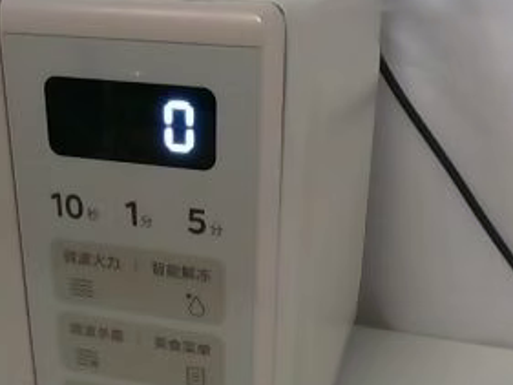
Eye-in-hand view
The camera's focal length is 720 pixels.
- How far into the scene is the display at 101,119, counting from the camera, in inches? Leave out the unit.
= 8.2
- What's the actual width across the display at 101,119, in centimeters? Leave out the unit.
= 2.3
